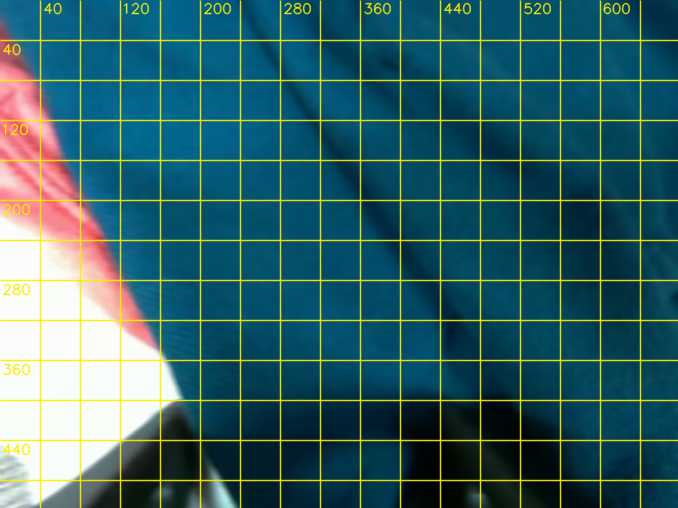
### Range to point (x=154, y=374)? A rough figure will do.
12 centimeters

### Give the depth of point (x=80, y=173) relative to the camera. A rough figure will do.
9 centimeters

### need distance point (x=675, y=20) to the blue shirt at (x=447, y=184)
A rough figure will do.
8 centimeters

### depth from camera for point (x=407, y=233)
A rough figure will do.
9 centimeters

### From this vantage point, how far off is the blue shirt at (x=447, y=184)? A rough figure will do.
9 centimeters

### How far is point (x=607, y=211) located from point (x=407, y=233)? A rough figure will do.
4 centimeters

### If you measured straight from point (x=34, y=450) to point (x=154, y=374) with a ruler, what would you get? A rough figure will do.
3 centimeters

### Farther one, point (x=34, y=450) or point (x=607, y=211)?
Point (x=34, y=450)

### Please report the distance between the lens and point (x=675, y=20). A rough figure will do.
12 centimeters

